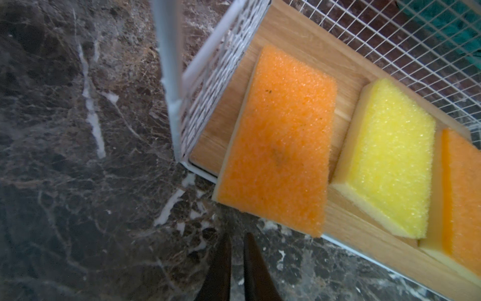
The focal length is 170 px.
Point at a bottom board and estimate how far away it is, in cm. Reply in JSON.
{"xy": [288, 30], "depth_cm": 17.4}
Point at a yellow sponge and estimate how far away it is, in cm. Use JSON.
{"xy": [383, 169], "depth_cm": 12.9}
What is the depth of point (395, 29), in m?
0.17
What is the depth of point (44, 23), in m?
0.12
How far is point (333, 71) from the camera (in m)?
0.18
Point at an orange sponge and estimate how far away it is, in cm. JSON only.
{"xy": [274, 171], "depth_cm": 10.6}
